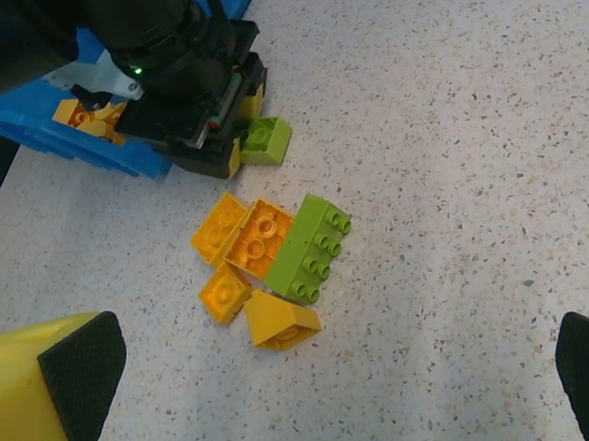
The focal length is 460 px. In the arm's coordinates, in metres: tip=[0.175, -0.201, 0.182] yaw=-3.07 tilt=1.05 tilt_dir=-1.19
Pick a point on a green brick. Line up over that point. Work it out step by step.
Green brick: pixel (300, 266)
Going straight down, the gripper lands at: (506, 386)
Gap right in the picture: about -0.104 m
Gap up in the picture: about 0.068 m
Picture right, in the arm's axes = (cos(yaw), sin(yaw)) = (cos(-3.07), sin(-3.07)) = (-0.997, -0.072)
Picture up, in the arm's axes = (-sin(yaw), cos(yaw)) = (0.072, -0.997)
Move = gap right * picture right + gap up * picture up = -0.104 * (-0.997, -0.072) + 0.068 * (0.072, -0.997) = (0.109, -0.060) m
Goal = tip + move = (0.175, -0.201) + (0.109, -0.060) = (0.284, -0.261) m
Length of the move = sqrt(0.109^2 + (-0.060)^2) = 0.124 m
Lined up to begin with (within 0.02 m)? 0.124 >= 0.02, so no
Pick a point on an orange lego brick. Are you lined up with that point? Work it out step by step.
Orange lego brick: pixel (228, 290)
Going straight down, the gripper lands at: (506, 386)
Gap right in the picture: about -0.175 m
Gap up in the picture: about 0.066 m
Picture right, in the arm's axes = (cos(yaw), sin(yaw)) = (cos(-3.07), sin(-3.07)) = (-0.997, -0.072)
Picture up, in the arm's axes = (-sin(yaw), cos(yaw)) = (0.072, -0.997)
Move = gap right * picture right + gap up * picture up = -0.175 * (-0.997, -0.072) + 0.066 * (0.072, -0.997) = (0.179, -0.053) m
Goal = tip + move = (0.175, -0.201) + (0.179, -0.053) = (0.354, -0.254) m
Length of the move = sqrt(0.179^2 + (-0.053)^2) = 0.187 m
Lined up (within 0.02 m)? 0.187 >= 0.02, so no
